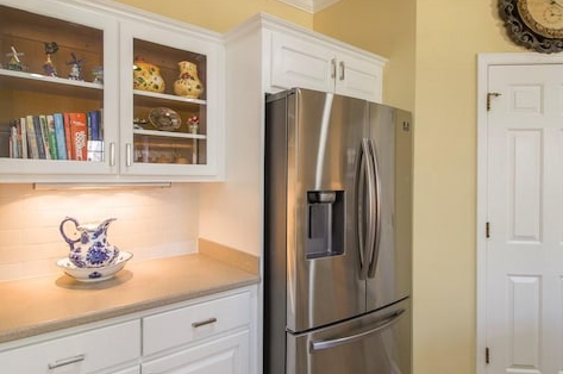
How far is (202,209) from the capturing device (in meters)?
2.10

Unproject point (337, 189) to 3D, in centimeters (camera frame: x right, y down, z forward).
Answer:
(27, 2, 170)

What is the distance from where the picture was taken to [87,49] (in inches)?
58.4

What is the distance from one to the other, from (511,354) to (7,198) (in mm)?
2862

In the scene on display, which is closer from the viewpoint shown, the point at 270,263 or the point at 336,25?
the point at 270,263

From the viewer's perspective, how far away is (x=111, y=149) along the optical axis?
4.93 ft

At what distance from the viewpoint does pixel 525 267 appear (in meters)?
2.10

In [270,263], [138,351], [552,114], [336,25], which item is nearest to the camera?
[138,351]

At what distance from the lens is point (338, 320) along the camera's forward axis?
170cm

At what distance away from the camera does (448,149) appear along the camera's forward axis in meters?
2.15

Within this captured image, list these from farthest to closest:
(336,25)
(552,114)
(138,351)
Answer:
(336,25)
(552,114)
(138,351)

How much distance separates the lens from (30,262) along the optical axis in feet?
5.17

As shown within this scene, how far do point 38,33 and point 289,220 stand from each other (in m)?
1.32

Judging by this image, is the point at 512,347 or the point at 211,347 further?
the point at 512,347

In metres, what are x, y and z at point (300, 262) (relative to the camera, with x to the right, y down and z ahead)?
(0.08, 0.35, 1.58)

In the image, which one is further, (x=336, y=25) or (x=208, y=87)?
(x=336, y=25)

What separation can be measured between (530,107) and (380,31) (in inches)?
40.3

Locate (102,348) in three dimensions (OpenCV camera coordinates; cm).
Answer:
(-65, 59, 122)

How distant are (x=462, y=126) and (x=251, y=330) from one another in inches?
67.0

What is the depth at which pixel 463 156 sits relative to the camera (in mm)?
2140

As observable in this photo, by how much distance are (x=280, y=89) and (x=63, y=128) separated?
1.00m

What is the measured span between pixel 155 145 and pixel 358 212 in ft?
3.54

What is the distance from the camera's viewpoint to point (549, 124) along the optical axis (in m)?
2.07
